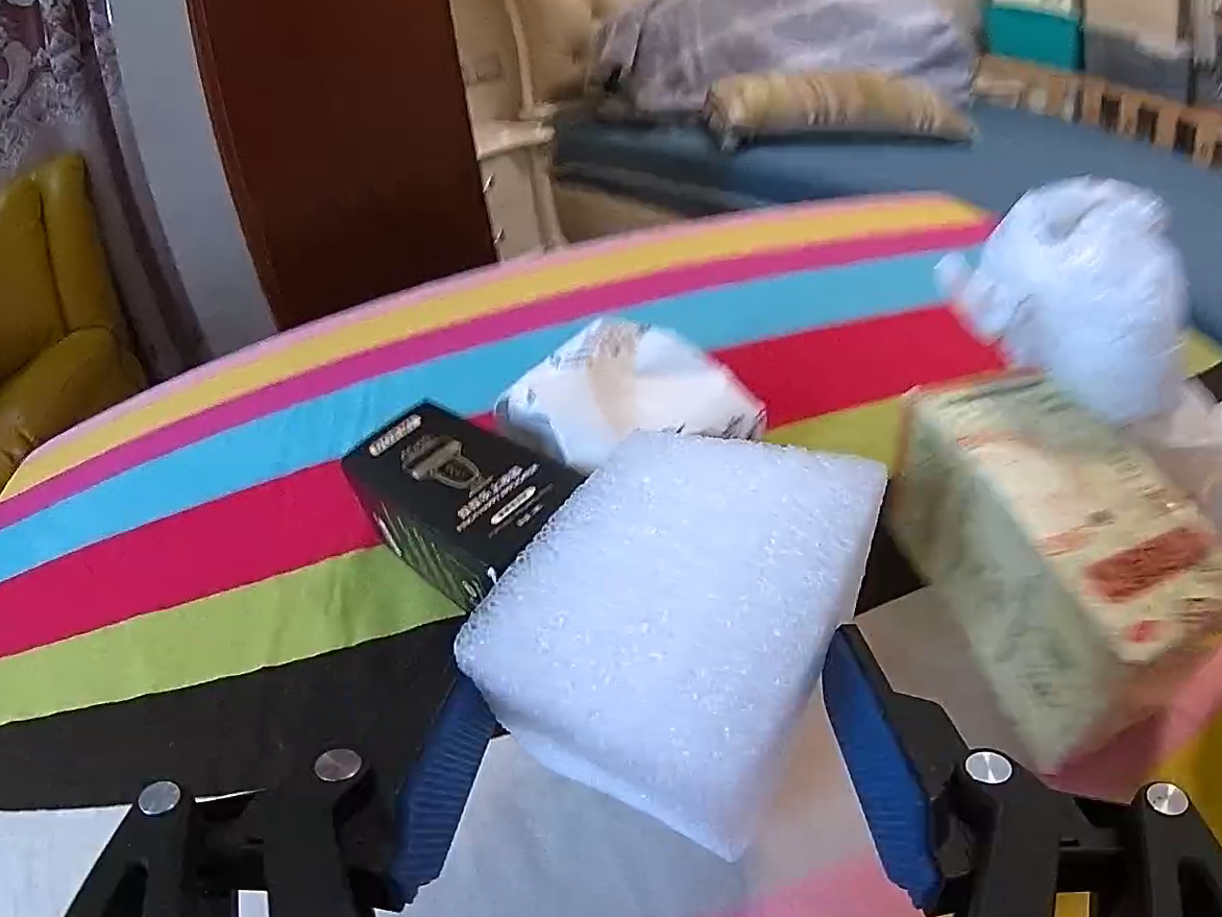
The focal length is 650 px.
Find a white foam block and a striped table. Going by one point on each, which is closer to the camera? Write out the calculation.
White foam block: pixel (675, 616), depth: about 10.2 cm
Striped table: pixel (136, 658), depth: about 17.9 cm
Comparison: 10.2 < 17.9
Answer: white foam block
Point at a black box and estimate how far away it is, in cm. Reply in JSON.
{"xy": [460, 503], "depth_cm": 16.7}
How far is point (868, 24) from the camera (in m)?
1.46
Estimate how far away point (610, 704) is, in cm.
9.3
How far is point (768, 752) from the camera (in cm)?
9.0
